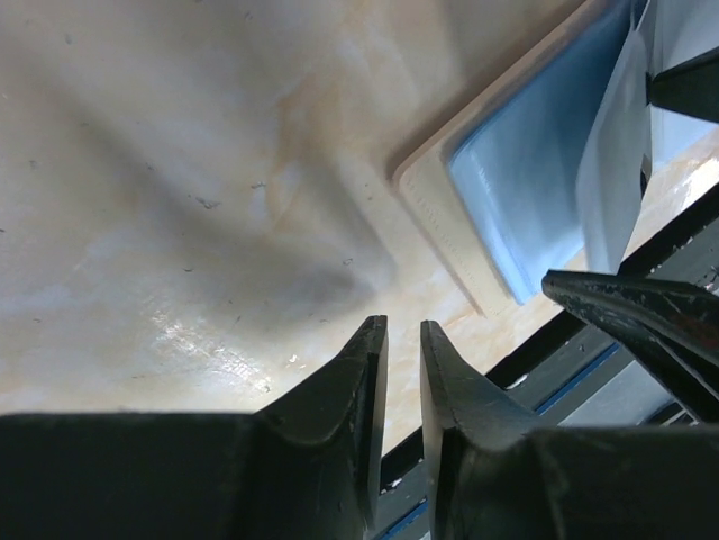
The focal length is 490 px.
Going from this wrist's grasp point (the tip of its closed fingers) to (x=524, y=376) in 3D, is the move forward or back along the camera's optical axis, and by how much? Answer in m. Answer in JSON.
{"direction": "forward", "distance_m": 0.127}

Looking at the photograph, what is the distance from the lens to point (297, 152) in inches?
4.38

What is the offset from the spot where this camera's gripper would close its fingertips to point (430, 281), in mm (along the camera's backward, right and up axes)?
(-21, 13, 15)

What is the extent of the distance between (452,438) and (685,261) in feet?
0.976

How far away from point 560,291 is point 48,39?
4.96 inches

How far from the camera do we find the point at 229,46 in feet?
0.297

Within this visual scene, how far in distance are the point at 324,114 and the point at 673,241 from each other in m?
0.253

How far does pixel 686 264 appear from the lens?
29.3 cm

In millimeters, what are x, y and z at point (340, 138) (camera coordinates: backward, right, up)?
(-115, -4, 31)

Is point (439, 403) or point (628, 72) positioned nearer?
point (439, 403)

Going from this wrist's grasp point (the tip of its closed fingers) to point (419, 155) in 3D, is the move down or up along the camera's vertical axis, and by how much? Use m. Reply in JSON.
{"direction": "up", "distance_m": 0.050}

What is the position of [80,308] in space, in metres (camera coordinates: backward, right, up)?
(-0.110, -0.060, -0.008)

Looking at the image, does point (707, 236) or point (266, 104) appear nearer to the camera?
point (266, 104)

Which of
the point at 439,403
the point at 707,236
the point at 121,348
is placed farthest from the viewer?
the point at 707,236

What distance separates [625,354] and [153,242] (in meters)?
0.336

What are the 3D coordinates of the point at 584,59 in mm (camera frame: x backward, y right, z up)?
(-132, 64, 60)

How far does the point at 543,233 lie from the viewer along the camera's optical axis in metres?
0.177

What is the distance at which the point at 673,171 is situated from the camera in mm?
211

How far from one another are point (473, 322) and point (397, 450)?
99 mm

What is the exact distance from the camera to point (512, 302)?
21.0cm

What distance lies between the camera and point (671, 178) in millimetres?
215

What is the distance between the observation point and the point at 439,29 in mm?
108

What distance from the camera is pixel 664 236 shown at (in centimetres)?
26.6

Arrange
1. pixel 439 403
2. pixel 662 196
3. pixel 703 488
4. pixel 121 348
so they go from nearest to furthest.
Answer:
pixel 703 488, pixel 439 403, pixel 121 348, pixel 662 196

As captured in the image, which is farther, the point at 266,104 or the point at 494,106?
the point at 494,106

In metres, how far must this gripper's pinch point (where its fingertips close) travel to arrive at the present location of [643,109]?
0.108

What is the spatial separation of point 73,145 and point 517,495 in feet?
0.296
